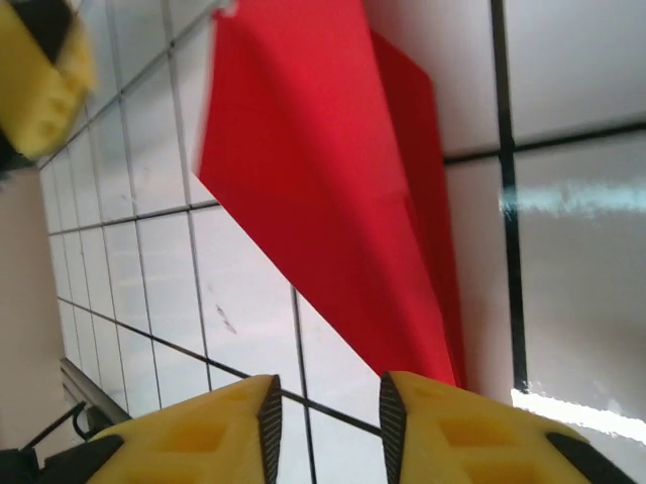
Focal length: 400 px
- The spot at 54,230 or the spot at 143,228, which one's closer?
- The spot at 143,228.
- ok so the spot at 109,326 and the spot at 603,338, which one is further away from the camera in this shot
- The spot at 109,326.
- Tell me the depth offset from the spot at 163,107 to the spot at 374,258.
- Roughly -120 mm.
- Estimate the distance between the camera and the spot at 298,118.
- Roughly 162 mm.
